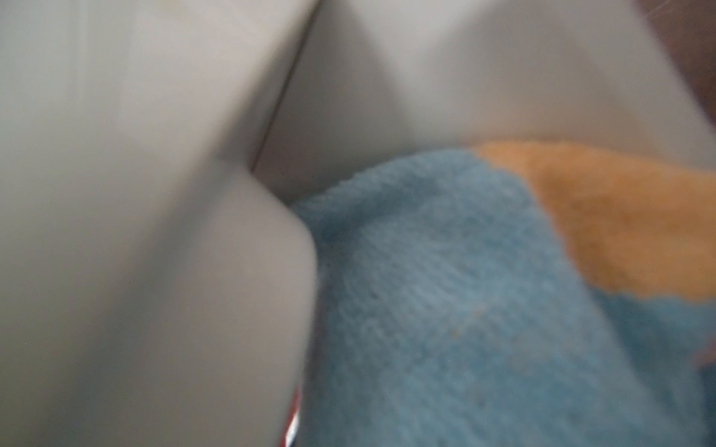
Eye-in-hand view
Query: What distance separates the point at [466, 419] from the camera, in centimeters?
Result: Looking through the camera, the point at [466, 419] is about 7 centimeters away.
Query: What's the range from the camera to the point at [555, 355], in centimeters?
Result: The distance from the camera to the point at [555, 355] is 7 centimeters.
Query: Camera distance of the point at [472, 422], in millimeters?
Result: The point at [472, 422] appears at a camera distance of 67 millimeters.
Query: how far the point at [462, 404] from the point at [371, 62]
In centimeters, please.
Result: In the real scene, the point at [462, 404] and the point at [371, 62] are separated by 9 centimeters, point to point.
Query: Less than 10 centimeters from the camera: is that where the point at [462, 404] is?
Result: Yep.
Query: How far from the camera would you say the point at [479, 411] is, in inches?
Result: The distance from the camera to the point at [479, 411] is 3 inches.
